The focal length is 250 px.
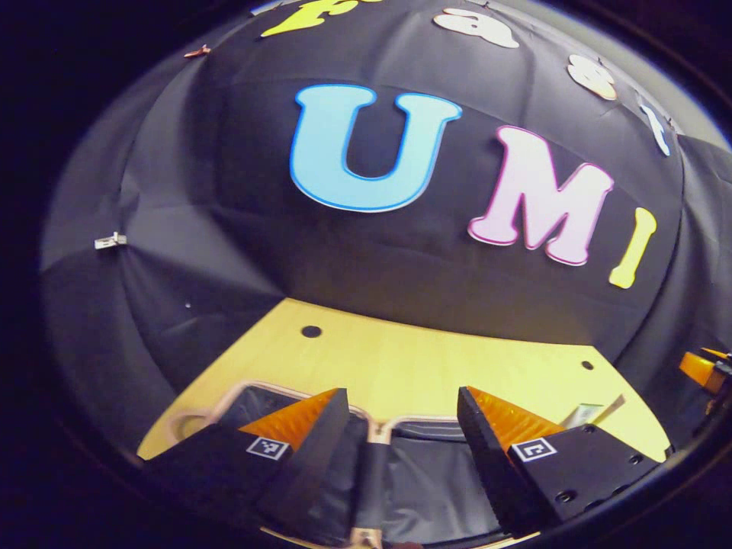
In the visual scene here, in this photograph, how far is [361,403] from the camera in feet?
1.264

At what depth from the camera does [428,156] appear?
1.303 feet

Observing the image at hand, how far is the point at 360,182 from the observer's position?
0.435 m

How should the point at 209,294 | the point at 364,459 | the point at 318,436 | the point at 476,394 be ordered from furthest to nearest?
the point at 209,294
the point at 364,459
the point at 476,394
the point at 318,436

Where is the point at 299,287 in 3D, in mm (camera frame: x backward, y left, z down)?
(-664, 187, 41)

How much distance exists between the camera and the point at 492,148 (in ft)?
1.236

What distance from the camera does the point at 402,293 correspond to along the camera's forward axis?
59.7cm

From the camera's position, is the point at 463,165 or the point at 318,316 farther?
the point at 318,316

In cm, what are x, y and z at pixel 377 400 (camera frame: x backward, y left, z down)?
(-39.6, -1.2, 26.4)

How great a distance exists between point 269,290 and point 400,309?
39.2cm

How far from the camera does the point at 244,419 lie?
0.273 m

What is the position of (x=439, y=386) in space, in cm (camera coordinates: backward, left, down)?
(-43.8, -14.4, 26.5)

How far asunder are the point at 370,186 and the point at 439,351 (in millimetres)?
458

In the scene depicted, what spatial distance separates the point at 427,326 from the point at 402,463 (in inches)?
17.35

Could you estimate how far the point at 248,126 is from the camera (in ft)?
1.396

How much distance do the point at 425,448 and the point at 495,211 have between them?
515 millimetres

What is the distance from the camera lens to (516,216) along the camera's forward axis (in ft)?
1.421

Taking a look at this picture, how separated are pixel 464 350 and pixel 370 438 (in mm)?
403

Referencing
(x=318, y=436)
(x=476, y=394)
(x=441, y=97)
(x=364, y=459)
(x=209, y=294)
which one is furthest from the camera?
(x=209, y=294)

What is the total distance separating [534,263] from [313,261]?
541mm

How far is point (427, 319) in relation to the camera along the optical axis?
0.624 metres

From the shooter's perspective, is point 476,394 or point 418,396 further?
point 418,396

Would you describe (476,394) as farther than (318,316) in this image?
No
